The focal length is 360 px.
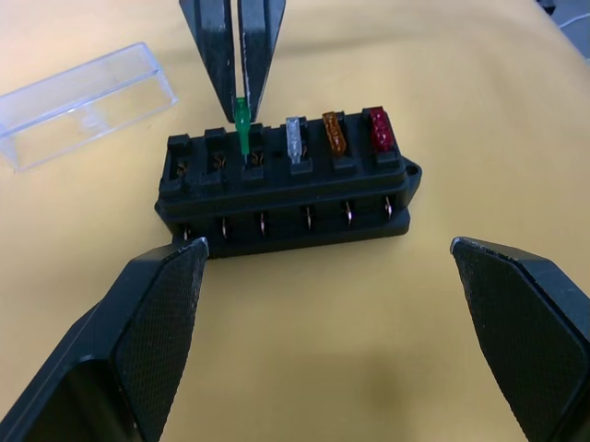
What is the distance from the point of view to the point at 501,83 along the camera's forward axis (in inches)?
7.36

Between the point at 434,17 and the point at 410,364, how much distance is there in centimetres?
21.7

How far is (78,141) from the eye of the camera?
199 millimetres

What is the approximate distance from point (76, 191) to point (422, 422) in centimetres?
18.0

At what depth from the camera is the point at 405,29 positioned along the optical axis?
0.223 metres

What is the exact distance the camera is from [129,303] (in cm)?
6.3

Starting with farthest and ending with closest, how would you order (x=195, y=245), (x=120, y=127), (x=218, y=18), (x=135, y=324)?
1. (x=120, y=127)
2. (x=218, y=18)
3. (x=195, y=245)
4. (x=135, y=324)

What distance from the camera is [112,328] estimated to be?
59 mm

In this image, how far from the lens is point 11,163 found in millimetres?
196

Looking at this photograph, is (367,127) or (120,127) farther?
(120,127)

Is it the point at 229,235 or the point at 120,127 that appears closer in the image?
the point at 229,235

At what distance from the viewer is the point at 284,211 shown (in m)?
0.138

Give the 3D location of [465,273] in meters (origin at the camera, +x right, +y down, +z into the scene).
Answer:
(0.045, 0.014, 0.095)

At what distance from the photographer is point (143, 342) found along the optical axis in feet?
0.206

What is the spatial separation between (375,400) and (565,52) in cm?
21.2

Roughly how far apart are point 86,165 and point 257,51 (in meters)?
0.117

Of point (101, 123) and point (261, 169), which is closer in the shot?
point (261, 169)

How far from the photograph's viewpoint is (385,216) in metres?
0.142

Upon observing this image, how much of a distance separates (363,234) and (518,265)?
73 millimetres

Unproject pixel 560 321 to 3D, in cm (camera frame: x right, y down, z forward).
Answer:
(4.5, 1.7, 6.1)

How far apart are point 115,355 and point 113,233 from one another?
121 mm

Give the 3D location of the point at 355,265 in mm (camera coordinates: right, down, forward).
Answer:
(23, 18, 140)

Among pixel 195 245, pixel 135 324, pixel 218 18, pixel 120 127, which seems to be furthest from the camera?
pixel 120 127
